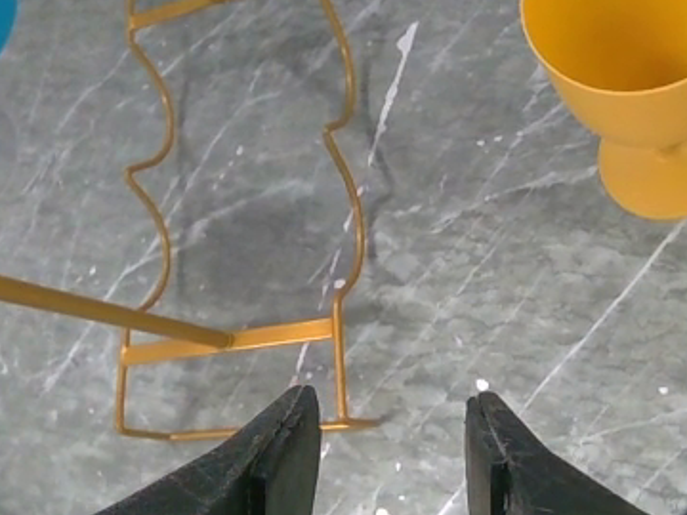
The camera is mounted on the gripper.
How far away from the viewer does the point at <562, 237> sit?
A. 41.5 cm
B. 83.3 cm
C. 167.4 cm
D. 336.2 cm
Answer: A
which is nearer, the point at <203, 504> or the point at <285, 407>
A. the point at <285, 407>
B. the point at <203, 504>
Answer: B
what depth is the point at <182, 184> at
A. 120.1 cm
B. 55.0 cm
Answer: B
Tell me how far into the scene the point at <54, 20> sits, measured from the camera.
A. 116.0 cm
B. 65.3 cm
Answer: B
